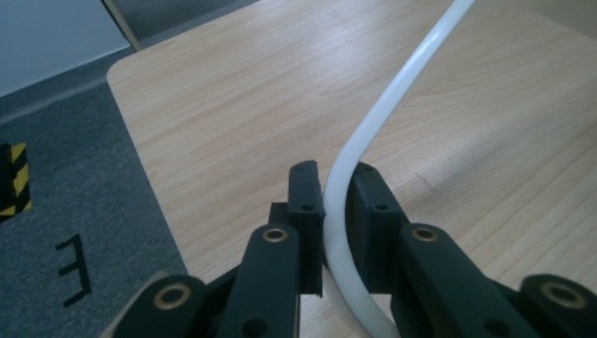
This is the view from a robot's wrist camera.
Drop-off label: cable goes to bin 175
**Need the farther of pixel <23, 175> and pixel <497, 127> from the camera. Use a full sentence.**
As for pixel <23, 175> and pixel <497, 127>, the farther away is pixel <23, 175>.

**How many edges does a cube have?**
A cube has twelve edges.

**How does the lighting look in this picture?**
Rather dim, with soft daylight

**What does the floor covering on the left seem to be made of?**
Dark grey carpet

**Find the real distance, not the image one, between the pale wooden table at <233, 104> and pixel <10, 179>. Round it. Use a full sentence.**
The pale wooden table at <233, 104> and pixel <10, 179> are 117 centimeters apart.

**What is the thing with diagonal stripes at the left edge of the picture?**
It looks like a patch of black and yellow hazard marking on the floor.

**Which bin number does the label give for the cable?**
The label says the cable goes to bin 175.

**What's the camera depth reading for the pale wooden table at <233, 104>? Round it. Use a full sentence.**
Judging by eye, the pale wooden table at <233, 104> is 28 centimeters from the camera.

